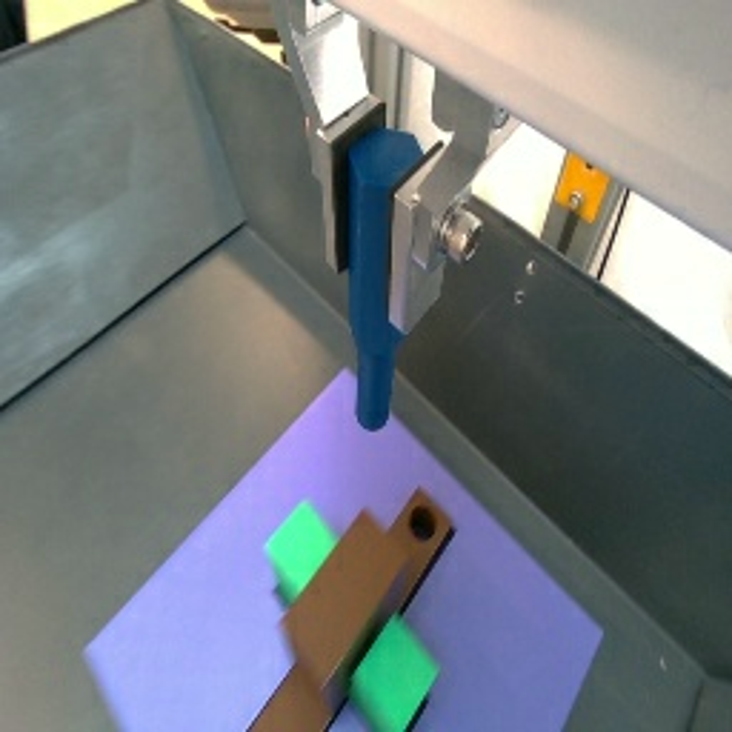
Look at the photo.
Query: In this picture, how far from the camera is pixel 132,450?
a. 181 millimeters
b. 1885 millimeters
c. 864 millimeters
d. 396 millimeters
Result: d. 396 millimeters
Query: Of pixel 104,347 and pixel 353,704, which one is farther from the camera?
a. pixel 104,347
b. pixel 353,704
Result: a. pixel 104,347
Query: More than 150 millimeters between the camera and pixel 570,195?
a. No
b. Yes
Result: b. Yes
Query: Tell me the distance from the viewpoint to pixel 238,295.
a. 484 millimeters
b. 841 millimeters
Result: a. 484 millimeters
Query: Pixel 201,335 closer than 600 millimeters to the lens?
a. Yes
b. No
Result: a. Yes
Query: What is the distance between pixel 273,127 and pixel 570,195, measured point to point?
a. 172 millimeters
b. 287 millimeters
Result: b. 287 millimeters
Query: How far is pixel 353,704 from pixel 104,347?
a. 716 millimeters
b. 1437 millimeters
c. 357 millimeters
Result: c. 357 millimeters
